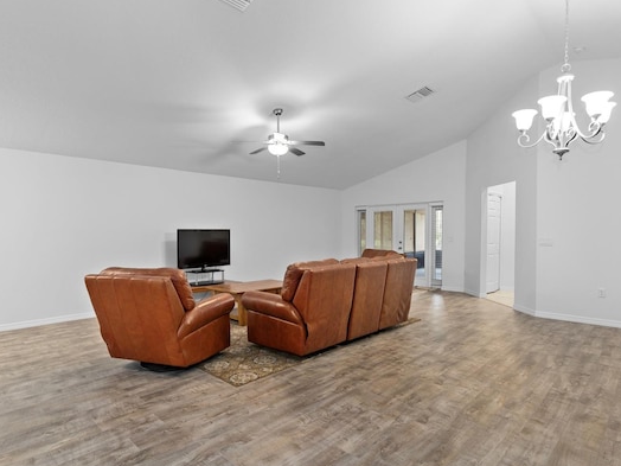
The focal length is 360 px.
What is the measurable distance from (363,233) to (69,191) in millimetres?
6870

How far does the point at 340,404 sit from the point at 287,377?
2.14 ft

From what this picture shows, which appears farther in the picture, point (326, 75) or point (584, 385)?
point (326, 75)

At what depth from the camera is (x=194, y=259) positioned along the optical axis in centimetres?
604

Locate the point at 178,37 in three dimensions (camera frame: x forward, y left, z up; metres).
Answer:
(3.32, 1.25, 1.84)

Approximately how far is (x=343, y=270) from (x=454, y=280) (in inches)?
205

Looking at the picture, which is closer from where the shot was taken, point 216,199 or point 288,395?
point 288,395

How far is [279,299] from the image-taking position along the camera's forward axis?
12.2 feet

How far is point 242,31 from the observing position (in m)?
3.40

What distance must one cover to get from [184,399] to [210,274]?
399 cm

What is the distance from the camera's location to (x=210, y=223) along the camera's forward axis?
685 cm

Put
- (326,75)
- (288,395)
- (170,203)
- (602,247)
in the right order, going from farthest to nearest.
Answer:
1. (170,203)
2. (602,247)
3. (326,75)
4. (288,395)

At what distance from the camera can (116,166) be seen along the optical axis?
18.3ft

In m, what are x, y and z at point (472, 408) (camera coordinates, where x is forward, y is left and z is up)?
(2.66, -1.19, -1.30)

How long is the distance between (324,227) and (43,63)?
23.1 ft

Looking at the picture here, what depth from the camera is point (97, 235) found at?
5367 mm

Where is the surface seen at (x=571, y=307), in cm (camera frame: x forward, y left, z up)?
(539, -384, -111)

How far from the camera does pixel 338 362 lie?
11.8 feet

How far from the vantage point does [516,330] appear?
189 inches

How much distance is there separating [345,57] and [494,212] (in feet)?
17.2

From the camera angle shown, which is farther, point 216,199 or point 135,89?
point 216,199

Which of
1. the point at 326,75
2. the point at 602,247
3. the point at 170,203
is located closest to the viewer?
the point at 326,75

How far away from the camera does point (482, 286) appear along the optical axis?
7.17 metres
